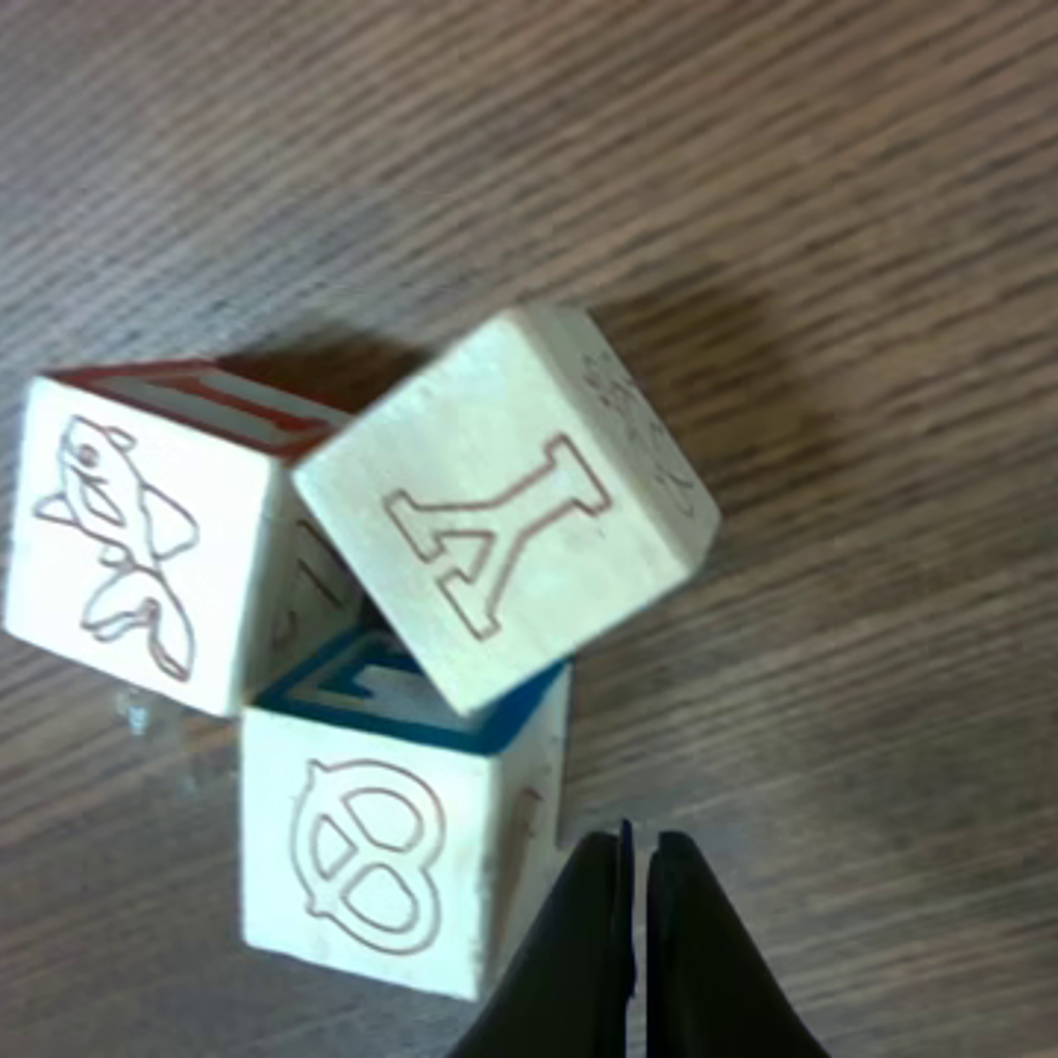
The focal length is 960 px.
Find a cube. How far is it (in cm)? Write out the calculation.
Position in the image: (506, 498)
Opposite edges: (421, 370), (599, 633)
Apparent span = sqrt((599 - 421)**2 + (633 - 370)**2) = 318 px
True span ~ 3.0 cm
Depth = focal length * true span / apparent span = 960 * 3.0 / 318 = 9.1 cm
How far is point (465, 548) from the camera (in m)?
0.092
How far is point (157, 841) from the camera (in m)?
0.145
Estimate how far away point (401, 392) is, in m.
0.090
